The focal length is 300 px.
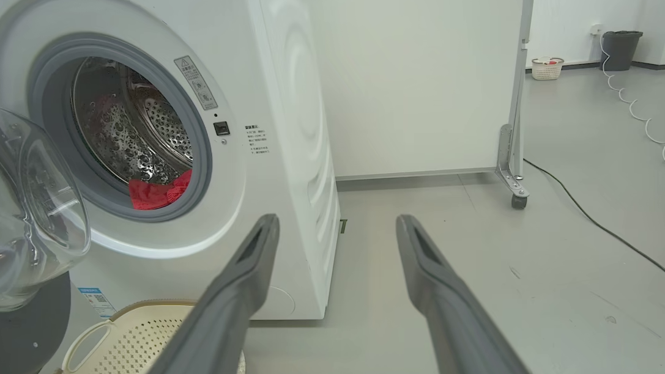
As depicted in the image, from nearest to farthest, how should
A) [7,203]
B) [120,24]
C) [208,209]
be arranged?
1. [7,203]
2. [120,24]
3. [208,209]

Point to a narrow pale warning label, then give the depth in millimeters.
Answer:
[196, 90], 422 millimeters

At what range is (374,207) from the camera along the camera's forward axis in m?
1.011

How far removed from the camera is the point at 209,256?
0.552m

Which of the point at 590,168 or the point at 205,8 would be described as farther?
the point at 590,168

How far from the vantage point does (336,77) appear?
3.021ft

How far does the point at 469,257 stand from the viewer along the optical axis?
0.746 m

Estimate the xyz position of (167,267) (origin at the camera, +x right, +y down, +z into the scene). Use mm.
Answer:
(-322, 158, 577)

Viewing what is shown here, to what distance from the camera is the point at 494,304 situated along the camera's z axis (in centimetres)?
61.7

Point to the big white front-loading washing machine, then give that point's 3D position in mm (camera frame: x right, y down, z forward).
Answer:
[235,184], at (-157, -4, 485)

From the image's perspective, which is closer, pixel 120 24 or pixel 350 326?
pixel 120 24

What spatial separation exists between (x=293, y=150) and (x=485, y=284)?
0.514 meters

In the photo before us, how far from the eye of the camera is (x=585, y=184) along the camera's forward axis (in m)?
0.941

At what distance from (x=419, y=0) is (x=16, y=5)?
2.693ft

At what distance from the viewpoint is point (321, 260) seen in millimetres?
641

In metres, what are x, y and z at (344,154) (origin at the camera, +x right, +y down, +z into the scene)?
(0.040, -0.109, 1.038)

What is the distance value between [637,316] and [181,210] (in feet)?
2.795

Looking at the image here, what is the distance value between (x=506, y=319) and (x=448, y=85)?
2.103ft

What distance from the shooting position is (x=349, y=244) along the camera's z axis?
33.67 inches
